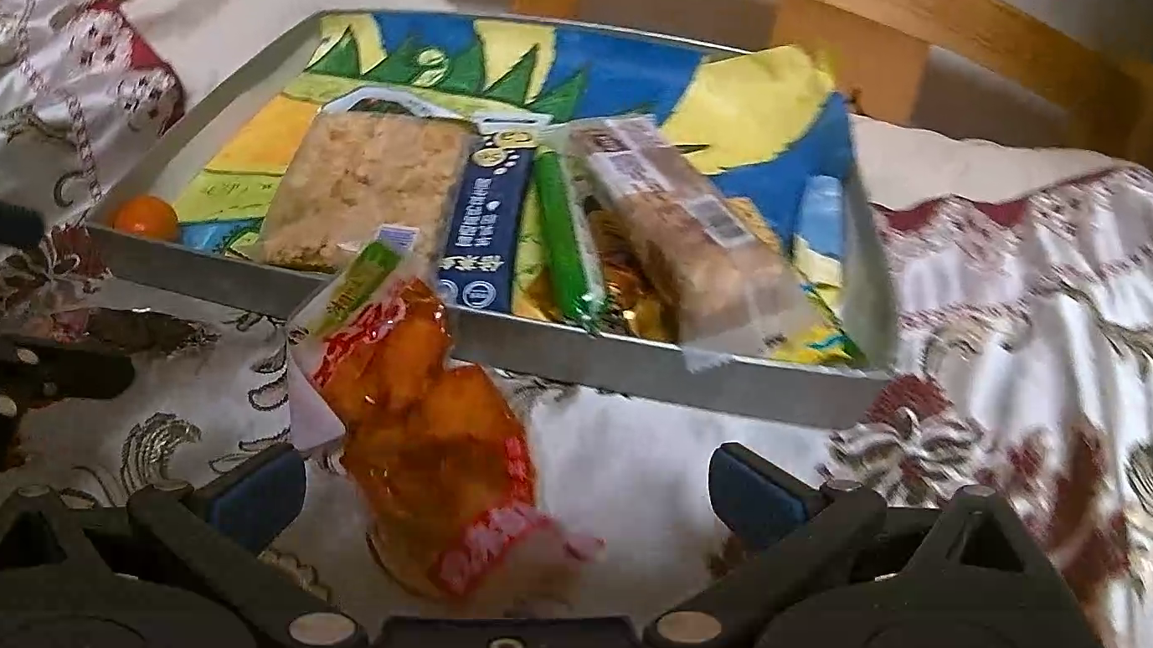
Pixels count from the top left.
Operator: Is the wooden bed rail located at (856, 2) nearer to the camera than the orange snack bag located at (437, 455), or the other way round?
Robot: The orange snack bag is closer to the camera.
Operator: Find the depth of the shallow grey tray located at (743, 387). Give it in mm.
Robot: 201 millimeters or so.
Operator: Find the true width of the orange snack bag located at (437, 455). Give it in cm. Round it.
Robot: Maybe 5 centimeters.
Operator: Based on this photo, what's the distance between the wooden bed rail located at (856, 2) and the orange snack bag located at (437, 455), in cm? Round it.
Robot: It comes to 40 centimeters.
